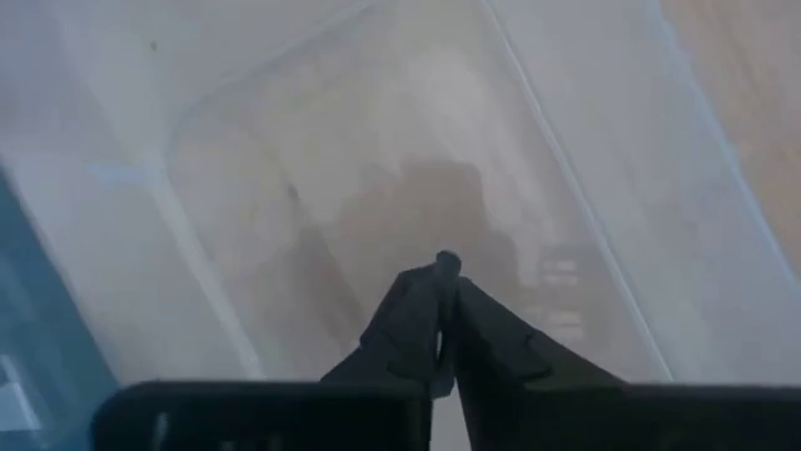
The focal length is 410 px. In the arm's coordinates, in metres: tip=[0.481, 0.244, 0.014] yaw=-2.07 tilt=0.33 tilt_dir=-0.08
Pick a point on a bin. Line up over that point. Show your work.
Bin: at (301, 188)
Spot straight below the gripper: (442, 282)
Offset right in the image ≈ -0.044 m
Offset up in the image ≈ 0.028 m
Image right, in the arm's axes = (cos(yaw), sin(yaw)) = (cos(-2.07), sin(-2.07)) = (-0.479, -0.878)
Image up, in the arm's axes = (-sin(yaw), cos(yaw)) = (0.878, -0.479)
Move = offset right × image right + offset up × image up = -0.044 × (-0.479, -0.878) + 0.028 × (0.878, -0.479) = (0.046, 0.025) m
New position = tip + move = (0.481, 0.244) + (0.046, 0.025) = (0.527, 0.269) m
Distance to move = √(0.046² + 0.025²) = 0.052 m
Lined up to begin with (within 0.02 m)? 0.052 ≥ 0.02, so no
